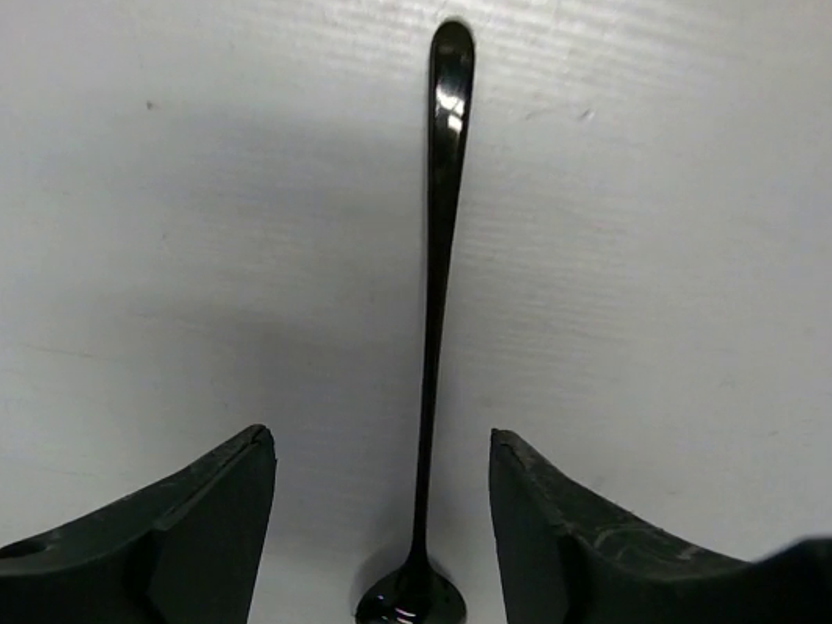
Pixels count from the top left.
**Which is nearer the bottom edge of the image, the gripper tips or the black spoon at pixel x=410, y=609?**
The black spoon at pixel x=410, y=609

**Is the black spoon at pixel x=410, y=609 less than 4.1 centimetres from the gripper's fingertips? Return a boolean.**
False

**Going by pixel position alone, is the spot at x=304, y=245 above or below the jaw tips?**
Above

